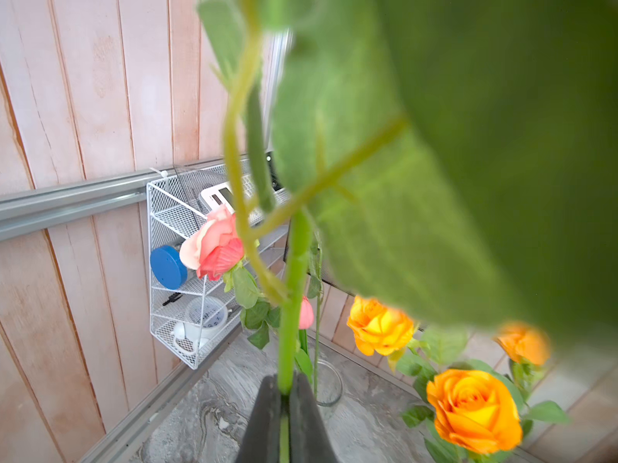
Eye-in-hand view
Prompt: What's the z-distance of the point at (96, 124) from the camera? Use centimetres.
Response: 30.1 centimetres

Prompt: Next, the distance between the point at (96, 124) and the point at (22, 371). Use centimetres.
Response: 31.9 centimetres

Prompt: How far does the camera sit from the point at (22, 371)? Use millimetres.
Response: 301 millimetres

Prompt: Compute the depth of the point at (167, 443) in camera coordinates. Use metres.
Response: 0.448 metres

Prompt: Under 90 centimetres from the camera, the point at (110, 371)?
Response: yes

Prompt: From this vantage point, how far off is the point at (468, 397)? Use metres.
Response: 0.253 metres

